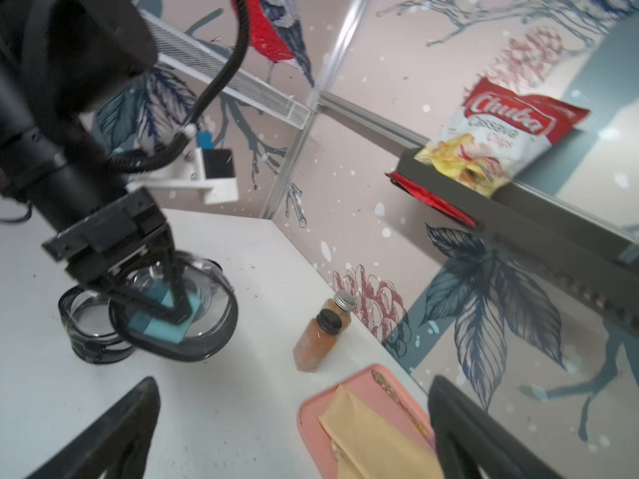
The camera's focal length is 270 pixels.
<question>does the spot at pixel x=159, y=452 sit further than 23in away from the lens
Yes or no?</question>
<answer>No.</answer>
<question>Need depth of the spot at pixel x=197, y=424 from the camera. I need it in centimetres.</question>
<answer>The spot at pixel x=197, y=424 sits about 32.3cm away.</answer>
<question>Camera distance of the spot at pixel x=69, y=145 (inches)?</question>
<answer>It's 6.2in away.</answer>
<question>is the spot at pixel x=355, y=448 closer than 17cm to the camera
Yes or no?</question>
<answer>No.</answer>
